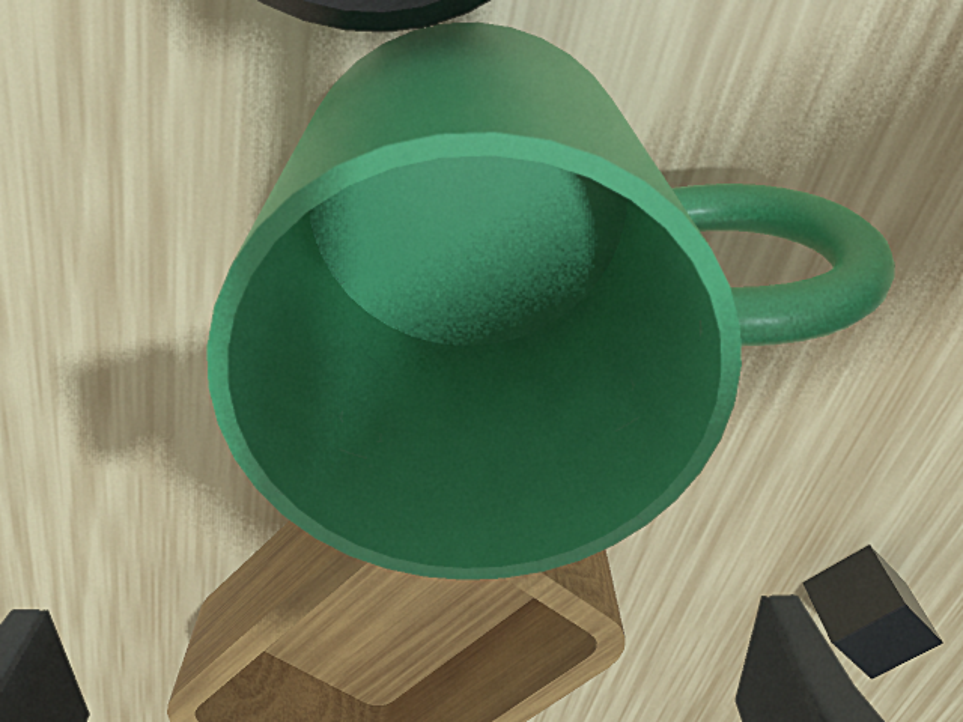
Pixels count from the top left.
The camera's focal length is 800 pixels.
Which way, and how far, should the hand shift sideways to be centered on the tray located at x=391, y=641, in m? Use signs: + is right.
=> -0.017
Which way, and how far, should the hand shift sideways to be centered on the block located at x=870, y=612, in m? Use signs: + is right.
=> +0.131
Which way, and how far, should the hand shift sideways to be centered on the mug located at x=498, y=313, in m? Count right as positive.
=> +0.017
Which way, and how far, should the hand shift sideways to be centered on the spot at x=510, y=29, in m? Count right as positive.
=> +0.019
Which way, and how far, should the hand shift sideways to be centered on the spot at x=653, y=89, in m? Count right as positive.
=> +0.052
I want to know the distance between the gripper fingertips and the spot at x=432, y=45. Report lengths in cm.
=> 10.9
